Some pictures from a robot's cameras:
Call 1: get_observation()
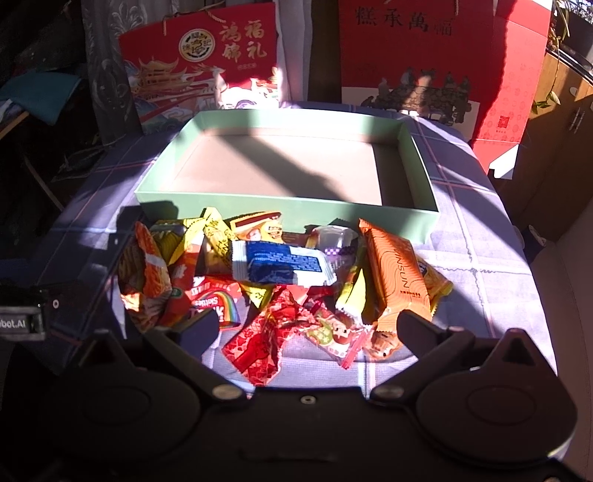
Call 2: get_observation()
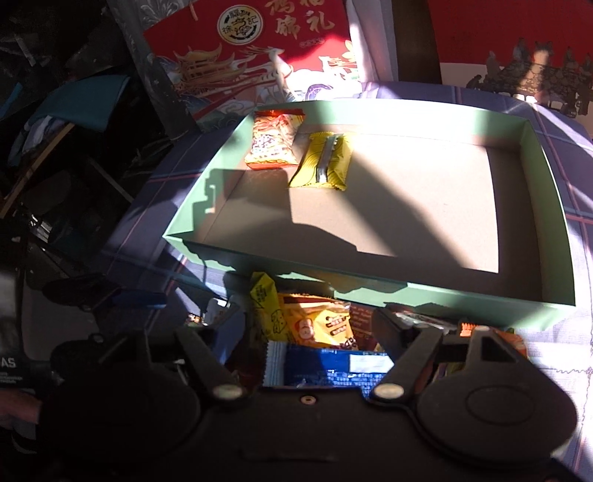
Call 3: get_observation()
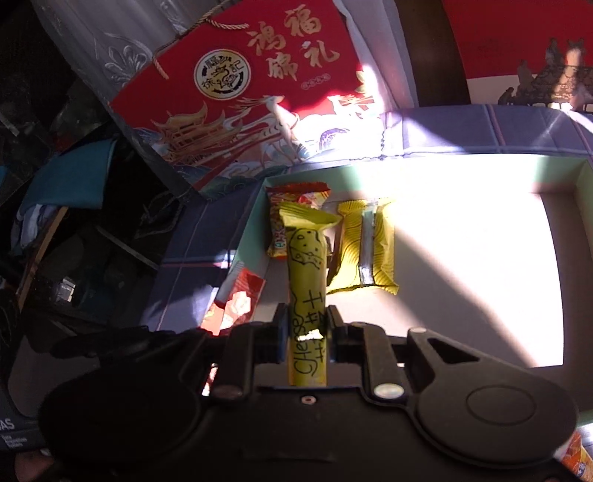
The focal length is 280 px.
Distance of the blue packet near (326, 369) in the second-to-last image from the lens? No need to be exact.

The blue packet near (326, 369) in the second-to-last image sits about 17 centimeters away.

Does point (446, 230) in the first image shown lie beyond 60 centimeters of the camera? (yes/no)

No

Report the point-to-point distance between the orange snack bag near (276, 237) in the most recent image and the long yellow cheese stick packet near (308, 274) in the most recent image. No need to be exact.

About 16 centimeters, straight-line.

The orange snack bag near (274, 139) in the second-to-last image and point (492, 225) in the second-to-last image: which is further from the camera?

It would be the orange snack bag near (274, 139) in the second-to-last image.

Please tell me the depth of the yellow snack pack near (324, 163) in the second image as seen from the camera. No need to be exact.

About 30 centimeters from the camera.

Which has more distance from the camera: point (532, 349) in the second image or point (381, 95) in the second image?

Point (381, 95) in the second image is farther.

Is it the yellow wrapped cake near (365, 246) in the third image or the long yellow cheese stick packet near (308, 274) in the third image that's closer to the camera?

The long yellow cheese stick packet is nearer the lens.

